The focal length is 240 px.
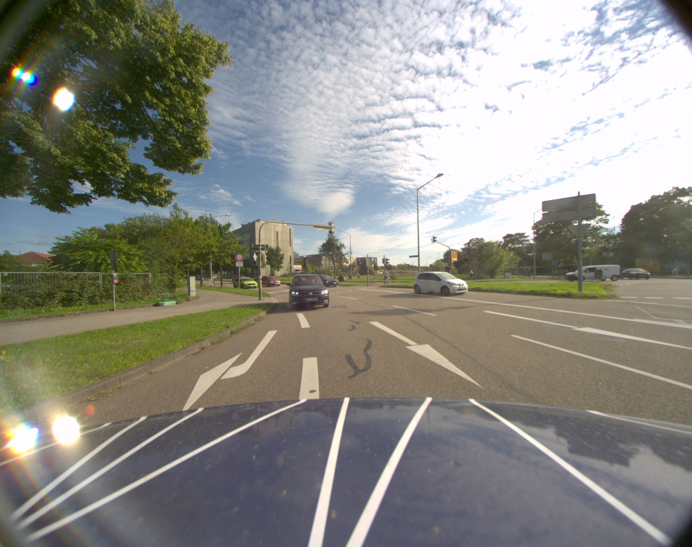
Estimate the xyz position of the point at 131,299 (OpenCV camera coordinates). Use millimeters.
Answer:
(-14116, 1500, 15860)

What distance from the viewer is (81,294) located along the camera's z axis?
1334 centimetres

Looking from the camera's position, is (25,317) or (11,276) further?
(11,276)

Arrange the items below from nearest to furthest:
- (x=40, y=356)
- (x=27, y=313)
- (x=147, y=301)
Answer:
(x=40, y=356), (x=27, y=313), (x=147, y=301)

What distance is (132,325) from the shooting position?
8468 millimetres

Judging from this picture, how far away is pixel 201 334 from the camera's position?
22.7 feet

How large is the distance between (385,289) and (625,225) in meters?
61.6

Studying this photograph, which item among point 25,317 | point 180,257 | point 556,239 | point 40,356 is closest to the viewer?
point 40,356

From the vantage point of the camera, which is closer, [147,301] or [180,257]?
[147,301]

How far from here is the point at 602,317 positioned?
7793 mm

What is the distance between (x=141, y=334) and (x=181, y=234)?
19209mm

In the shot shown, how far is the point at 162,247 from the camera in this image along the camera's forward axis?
810 inches

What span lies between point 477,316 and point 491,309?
1.78 metres

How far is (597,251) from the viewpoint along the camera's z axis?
176ft

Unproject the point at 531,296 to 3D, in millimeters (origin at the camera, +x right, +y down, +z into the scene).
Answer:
(9878, 1089, 13061)

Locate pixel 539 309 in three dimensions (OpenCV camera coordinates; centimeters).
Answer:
(745, 130, 945)

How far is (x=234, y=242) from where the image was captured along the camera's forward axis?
28.2m

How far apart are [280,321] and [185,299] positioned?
10582 millimetres

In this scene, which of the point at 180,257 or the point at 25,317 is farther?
the point at 180,257

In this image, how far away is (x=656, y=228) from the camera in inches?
1698

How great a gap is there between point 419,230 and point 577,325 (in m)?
18.3

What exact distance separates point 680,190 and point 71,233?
3190 inches

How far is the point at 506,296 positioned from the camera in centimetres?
1384
